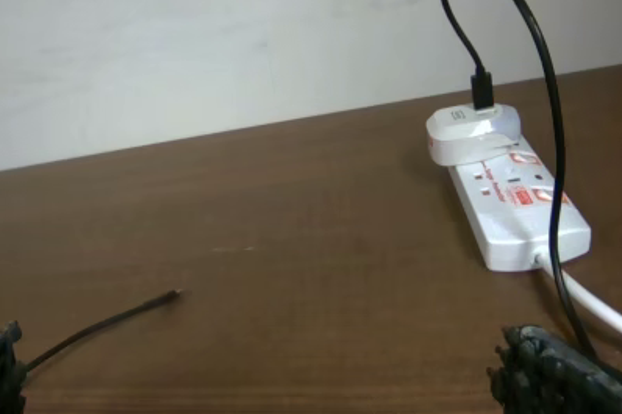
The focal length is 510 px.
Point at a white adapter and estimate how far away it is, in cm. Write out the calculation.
Position in the image: (471, 133)
Opposite edges: (429, 140), (520, 125)
Span in pixels = √((520 - 429)² + (140 - 125)²) = 92 px
Physical span ≈ 7.1 cm
Distance from the camera = focal length · physical span / span in pixels = 510 · 7.1 / 92 = 39.4 cm
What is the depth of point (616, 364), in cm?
26.0
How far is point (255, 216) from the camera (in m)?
0.463
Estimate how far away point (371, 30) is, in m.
0.566
